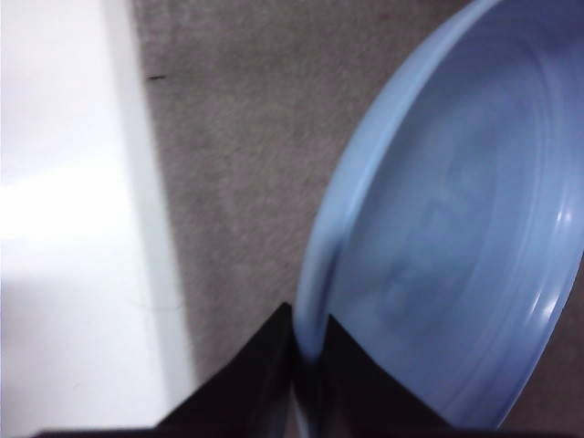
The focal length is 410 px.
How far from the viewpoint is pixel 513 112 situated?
155 millimetres

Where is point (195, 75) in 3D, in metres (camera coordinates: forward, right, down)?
(0.232, -0.058, -0.080)

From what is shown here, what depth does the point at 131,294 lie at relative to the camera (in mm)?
217

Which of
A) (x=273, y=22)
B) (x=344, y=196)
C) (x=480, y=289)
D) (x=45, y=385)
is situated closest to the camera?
(x=344, y=196)

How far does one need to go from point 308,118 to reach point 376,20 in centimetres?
7.5

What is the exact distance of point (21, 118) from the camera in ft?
0.70

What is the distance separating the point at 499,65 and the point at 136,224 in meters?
0.18

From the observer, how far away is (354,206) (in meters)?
0.08

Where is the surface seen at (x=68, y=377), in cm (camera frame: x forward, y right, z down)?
(20.9, -11.7, 8.1)

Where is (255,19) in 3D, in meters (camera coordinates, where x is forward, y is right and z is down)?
(0.240, -0.025, -0.115)

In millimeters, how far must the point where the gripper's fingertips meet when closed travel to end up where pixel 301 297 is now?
35

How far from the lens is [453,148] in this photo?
14.5 centimetres

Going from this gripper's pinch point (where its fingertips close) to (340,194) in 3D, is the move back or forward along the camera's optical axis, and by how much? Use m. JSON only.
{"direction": "back", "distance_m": 0.039}

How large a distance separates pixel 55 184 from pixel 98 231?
3.2 centimetres

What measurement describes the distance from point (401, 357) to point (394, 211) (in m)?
0.07

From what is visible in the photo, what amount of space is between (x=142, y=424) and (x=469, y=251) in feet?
0.60

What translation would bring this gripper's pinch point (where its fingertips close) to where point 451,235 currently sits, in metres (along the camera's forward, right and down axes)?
(0.042, 0.060, -0.022)

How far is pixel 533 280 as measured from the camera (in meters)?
0.19

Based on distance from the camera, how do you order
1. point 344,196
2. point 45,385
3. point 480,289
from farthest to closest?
point 45,385 > point 480,289 > point 344,196

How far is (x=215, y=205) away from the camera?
0.23 meters

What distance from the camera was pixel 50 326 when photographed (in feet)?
0.69

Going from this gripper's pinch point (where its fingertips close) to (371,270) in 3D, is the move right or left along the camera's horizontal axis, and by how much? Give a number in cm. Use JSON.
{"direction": "right", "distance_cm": 2.5}

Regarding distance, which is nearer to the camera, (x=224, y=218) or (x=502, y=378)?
(x=502, y=378)

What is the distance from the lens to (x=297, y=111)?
240 mm

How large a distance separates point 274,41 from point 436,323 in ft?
0.58

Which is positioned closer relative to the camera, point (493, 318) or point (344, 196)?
point (344, 196)

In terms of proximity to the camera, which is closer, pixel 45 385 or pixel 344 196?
pixel 344 196
